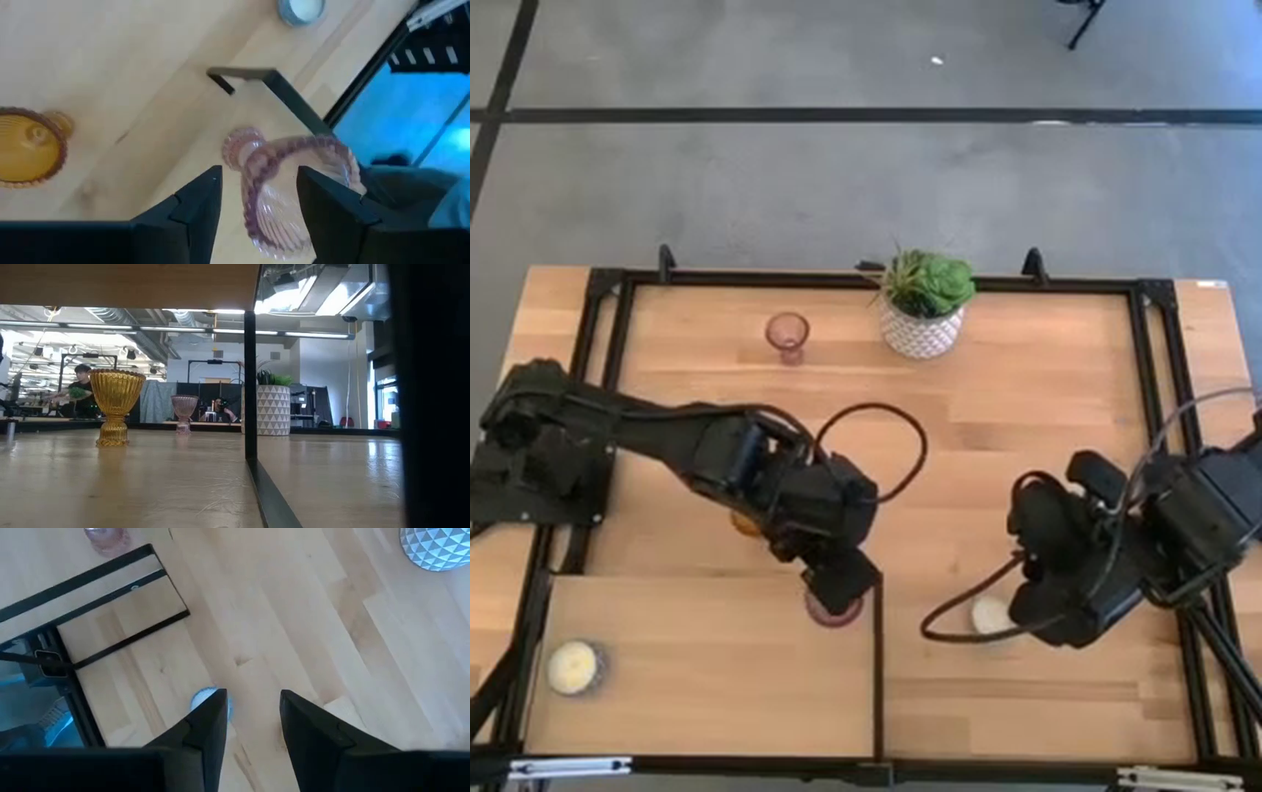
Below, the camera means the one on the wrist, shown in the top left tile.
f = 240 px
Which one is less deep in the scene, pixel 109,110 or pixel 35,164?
pixel 35,164
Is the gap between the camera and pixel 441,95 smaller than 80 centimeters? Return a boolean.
false
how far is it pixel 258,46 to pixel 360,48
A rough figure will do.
19 centimeters
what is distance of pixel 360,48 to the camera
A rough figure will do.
40 centimeters
